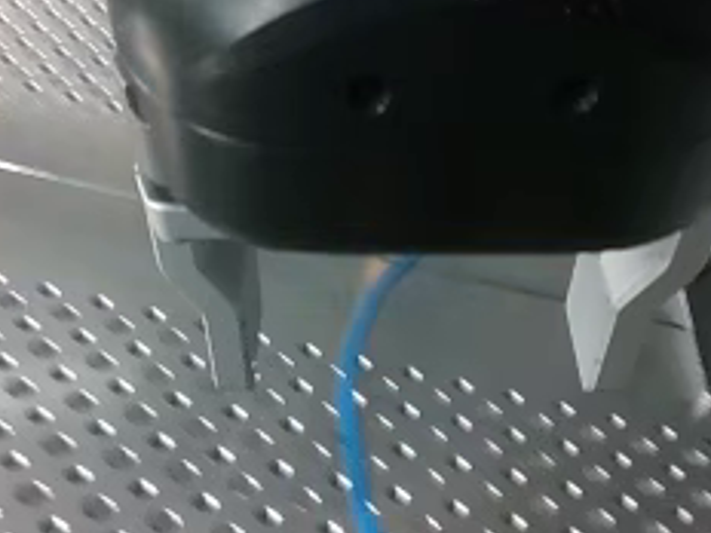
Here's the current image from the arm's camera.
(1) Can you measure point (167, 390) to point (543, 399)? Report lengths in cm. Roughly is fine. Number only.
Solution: 14
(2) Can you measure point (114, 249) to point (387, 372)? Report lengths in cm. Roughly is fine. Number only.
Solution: 12
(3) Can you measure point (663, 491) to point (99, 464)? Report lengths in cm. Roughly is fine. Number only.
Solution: 20
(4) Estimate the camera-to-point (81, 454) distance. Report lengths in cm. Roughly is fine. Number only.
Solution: 29
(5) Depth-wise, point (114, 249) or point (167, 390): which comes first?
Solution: point (167, 390)
